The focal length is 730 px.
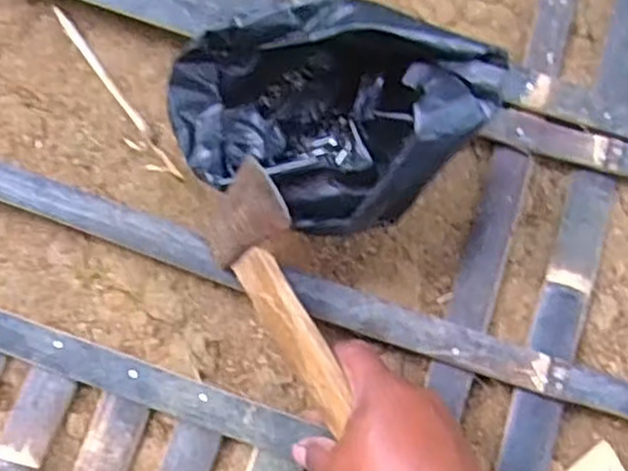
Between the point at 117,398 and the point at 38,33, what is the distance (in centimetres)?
29.4

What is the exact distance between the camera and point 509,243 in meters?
0.512

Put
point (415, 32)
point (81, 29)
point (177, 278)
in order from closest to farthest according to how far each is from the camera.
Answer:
point (415, 32) < point (177, 278) < point (81, 29)

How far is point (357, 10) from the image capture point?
1.418ft

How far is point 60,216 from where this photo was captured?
50.0 centimetres

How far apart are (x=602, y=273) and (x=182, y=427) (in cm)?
30.5

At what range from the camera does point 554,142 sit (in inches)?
20.36

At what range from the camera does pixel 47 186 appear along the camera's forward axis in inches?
19.79

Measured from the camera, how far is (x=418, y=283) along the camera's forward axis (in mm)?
513

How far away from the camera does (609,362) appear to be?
19.72 inches

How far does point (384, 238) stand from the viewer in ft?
1.724

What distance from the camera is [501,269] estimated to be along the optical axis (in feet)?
1.651

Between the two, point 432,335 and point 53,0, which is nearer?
point 432,335

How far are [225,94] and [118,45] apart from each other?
0.424 feet

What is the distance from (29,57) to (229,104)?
0.185 meters

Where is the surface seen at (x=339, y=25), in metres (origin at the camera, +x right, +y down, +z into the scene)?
(0.015, -0.120, 0.429)

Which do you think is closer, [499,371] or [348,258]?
[499,371]

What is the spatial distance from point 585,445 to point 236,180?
28.7 cm

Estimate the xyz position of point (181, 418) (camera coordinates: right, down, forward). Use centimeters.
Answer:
(-8.6, 11.8, 46.6)

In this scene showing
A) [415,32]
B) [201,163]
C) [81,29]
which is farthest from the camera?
[81,29]

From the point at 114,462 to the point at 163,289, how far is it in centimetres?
12.0

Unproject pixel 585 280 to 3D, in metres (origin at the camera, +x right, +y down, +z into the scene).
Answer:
(0.183, 0.031, 0.499)
